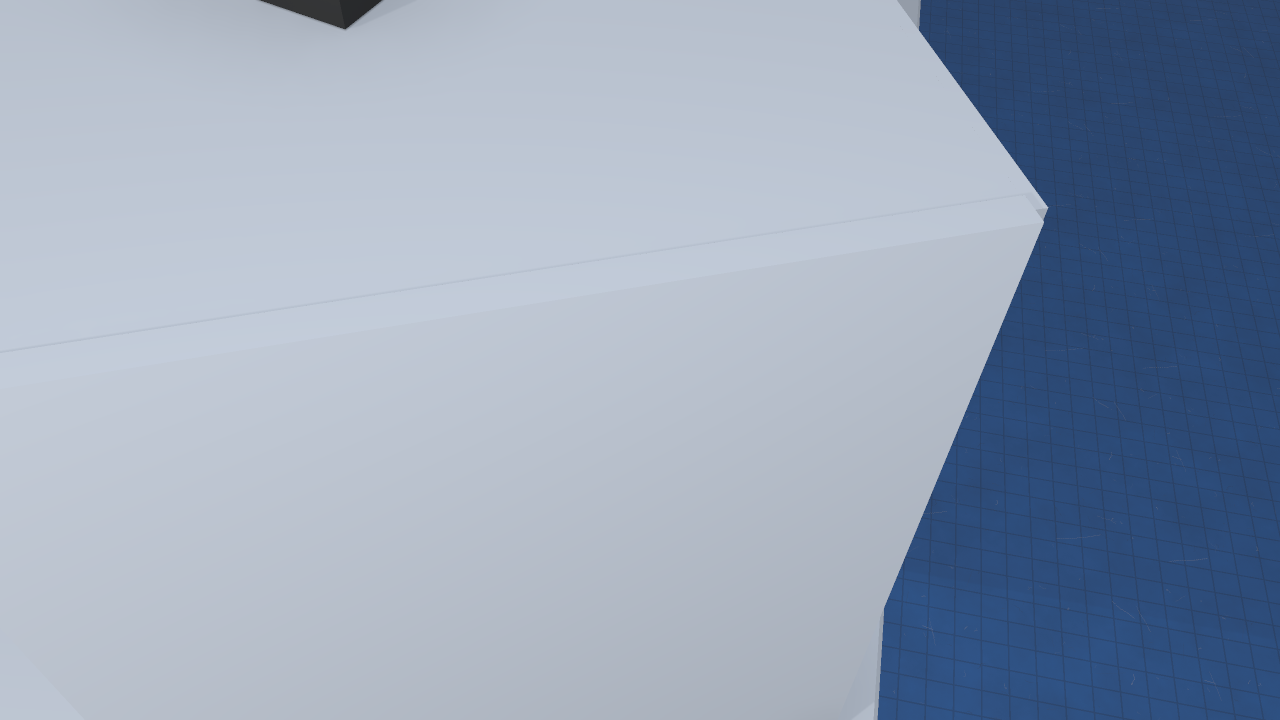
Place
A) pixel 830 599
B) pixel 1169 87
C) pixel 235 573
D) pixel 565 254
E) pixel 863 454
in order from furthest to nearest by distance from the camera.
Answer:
1. pixel 1169 87
2. pixel 830 599
3. pixel 863 454
4. pixel 235 573
5. pixel 565 254

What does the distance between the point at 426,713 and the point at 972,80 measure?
178.1 cm

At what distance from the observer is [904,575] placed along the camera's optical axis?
4.091 feet

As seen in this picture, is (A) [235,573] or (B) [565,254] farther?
(A) [235,573]

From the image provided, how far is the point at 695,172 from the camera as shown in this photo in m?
0.239

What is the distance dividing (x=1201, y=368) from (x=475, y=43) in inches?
56.80

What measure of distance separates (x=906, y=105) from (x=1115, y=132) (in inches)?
68.31

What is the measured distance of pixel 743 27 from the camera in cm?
27.7

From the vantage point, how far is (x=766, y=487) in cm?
28.5

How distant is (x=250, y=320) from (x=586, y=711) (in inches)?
8.34

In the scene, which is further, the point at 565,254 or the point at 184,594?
the point at 184,594

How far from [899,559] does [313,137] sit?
0.698 ft

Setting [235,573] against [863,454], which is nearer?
[235,573]

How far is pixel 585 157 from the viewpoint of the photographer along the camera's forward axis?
0.241 meters

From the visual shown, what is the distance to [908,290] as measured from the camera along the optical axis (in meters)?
0.237

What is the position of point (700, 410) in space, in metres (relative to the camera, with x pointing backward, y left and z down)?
(-0.251, -0.014, 0.012)

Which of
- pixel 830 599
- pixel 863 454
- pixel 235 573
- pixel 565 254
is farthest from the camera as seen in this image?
pixel 830 599

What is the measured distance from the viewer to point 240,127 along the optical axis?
0.804ft

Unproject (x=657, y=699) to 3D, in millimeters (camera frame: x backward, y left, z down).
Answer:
(-374, -6, 117)

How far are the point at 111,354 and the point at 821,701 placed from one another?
0.302 metres

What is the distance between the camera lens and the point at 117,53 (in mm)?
262

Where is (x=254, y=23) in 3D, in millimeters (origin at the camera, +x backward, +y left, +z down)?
(-272, 97, -85)

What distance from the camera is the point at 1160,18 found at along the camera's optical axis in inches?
79.90
